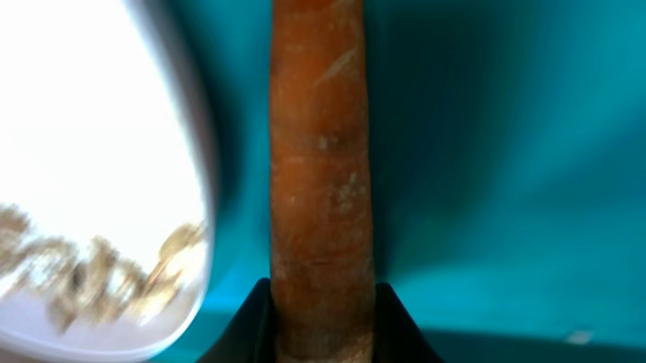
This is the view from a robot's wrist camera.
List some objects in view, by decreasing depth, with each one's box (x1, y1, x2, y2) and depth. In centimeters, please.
beige food piece: [47, 297, 77, 334], 12.9 cm
beige food piece: [25, 238, 76, 293], 11.7 cm
beige food piece: [74, 237, 116, 310], 11.6 cm
beige food piece: [102, 260, 145, 319], 11.4 cm
beige food piece: [127, 280, 179, 325], 11.2 cm
beige food piece: [159, 224, 204, 260], 9.8 cm
white bowl: [0, 0, 216, 362], 8.5 cm

